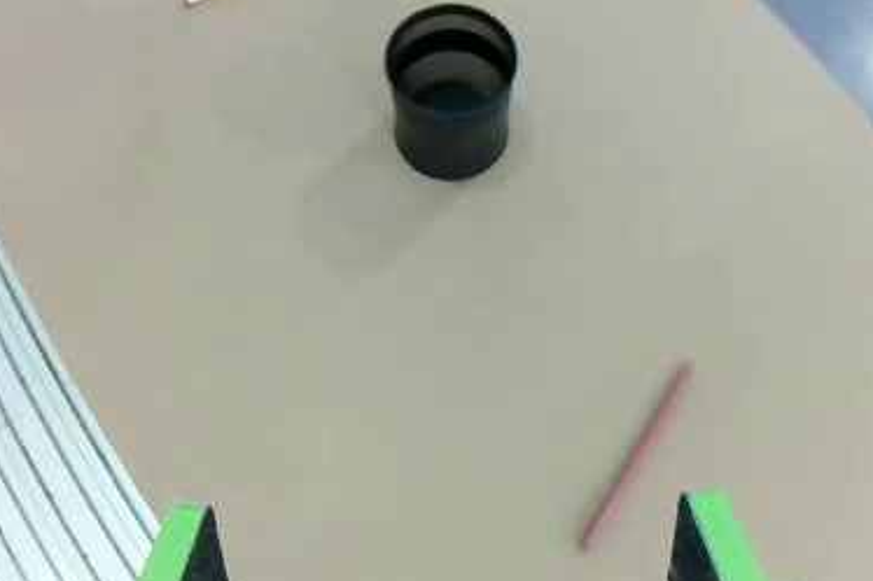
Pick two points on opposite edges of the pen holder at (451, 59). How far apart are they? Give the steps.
Real size ≈ 11.8 cm
Edges: (451, 5), (451, 178)
Size in pixels = 178 - 5 = 173 px
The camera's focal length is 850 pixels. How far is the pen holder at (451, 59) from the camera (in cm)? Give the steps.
Depth = focal length · real size / size in pixels = 850 · 11.8 / 173 = 58.0 cm
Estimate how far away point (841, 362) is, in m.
0.55
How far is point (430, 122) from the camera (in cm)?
52.0
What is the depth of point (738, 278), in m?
0.57
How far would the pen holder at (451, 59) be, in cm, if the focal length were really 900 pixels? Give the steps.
Depth = focal length · real size / size in pixels = 900 · 11.8 / 173 = 61.4 cm
